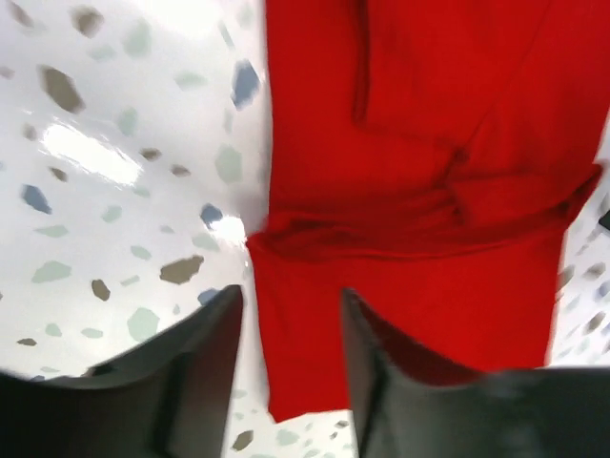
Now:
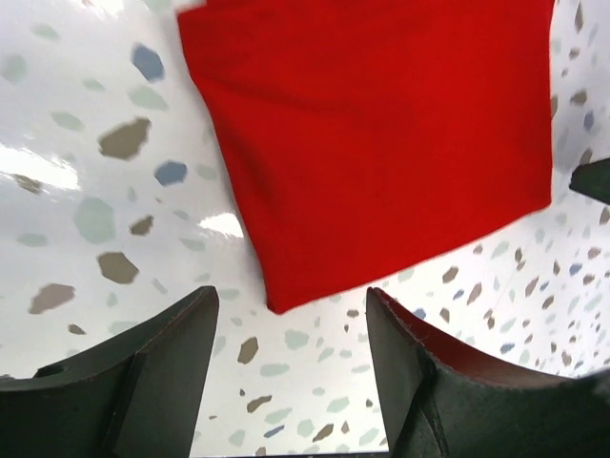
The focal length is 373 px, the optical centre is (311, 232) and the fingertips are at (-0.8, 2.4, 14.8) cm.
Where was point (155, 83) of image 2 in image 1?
[215, 232]
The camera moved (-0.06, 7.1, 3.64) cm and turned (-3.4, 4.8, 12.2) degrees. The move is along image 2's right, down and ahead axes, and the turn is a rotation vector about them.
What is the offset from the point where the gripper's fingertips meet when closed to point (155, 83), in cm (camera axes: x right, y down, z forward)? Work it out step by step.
Match in image 1: (215, 232)
Lens distortion: small
Corrected for the turn = (215, 232) rotated by (3.4, -4.8, -12.2) degrees = (181, 234)
Parallax in y = 234 - 83 = 151 px
Pixels from centre = 234 - 232 = 2 px
Depth = (focal length * move down - pixels from centre * move ahead) / parallax = (373 * 7.1 - 2 * 3.64) / 151 = (2648.3 - 7.28) / 151 = 2641.02 / 151 = 17.5 cm
Right of the camera = (x - centre x) * depth / focal length = (155 - 311) * 17.5 / 373 = -7.3 cm
Down from the camera = (y - centre y) * depth / focal length = (83 - 232) * 17.5 / 373 = -7.0 cm
From the fingertips = (right, down, depth) - fingertips = (-7.3, -7.0, 17.5) - (-0.8, 2.4, 14.8) = (-6.5, -9.4, 2.7) cm
Would closing now pinch that exact spot? no
